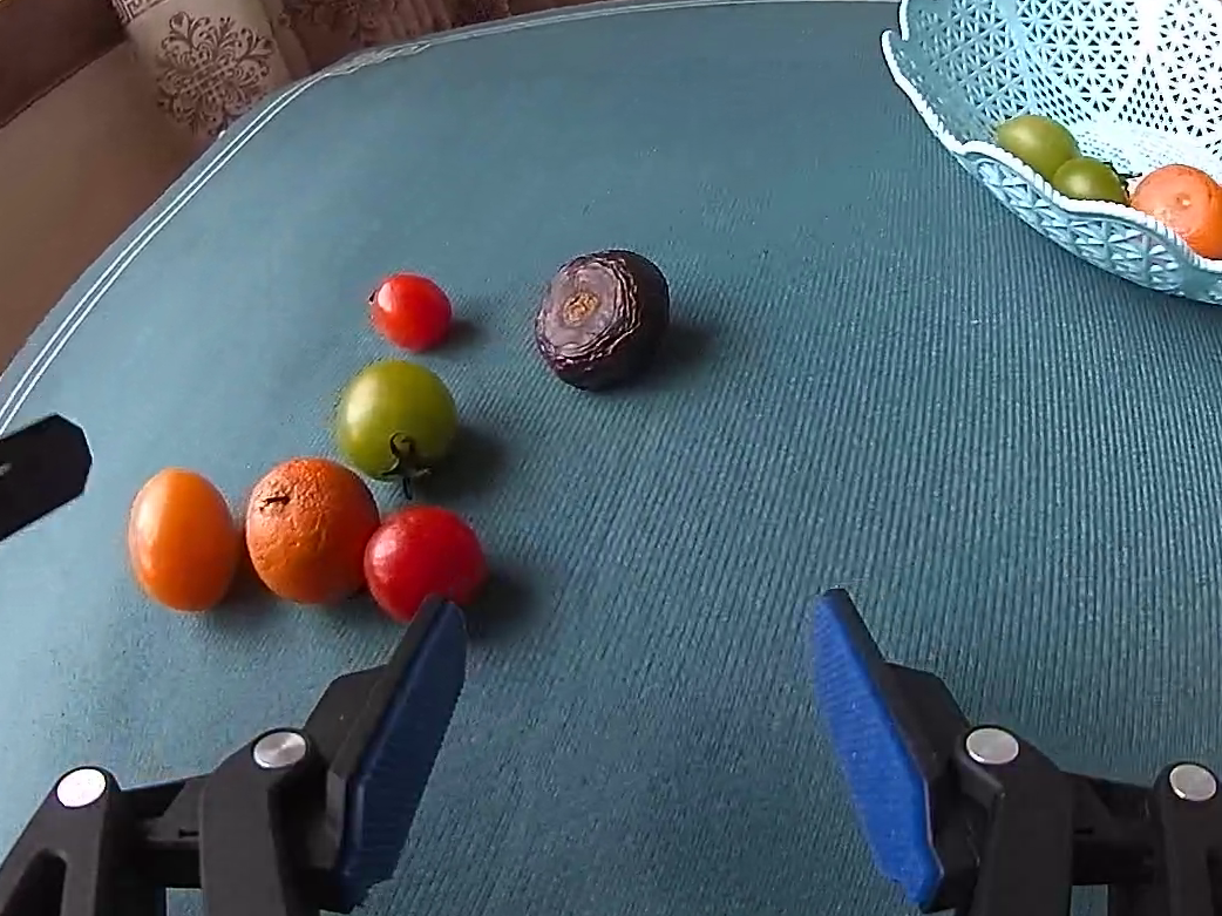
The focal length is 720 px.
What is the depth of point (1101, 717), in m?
0.122
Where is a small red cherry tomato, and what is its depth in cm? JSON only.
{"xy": [411, 311], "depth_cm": 23.1}
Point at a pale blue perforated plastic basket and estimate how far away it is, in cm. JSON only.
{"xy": [1154, 77], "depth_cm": 23.7}
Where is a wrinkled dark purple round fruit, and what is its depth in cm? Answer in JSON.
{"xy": [599, 327], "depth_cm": 20.2}
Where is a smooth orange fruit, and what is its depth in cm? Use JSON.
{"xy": [313, 517], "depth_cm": 16.6}
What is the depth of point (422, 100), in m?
0.409
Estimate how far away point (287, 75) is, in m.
0.609
